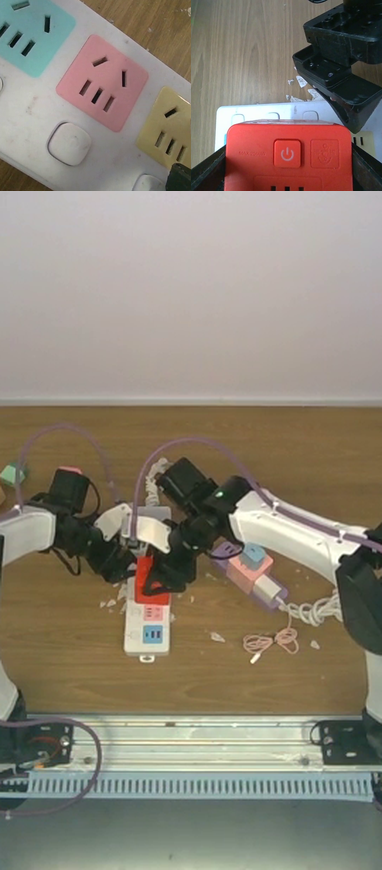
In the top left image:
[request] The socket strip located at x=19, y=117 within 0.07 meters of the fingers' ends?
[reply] yes
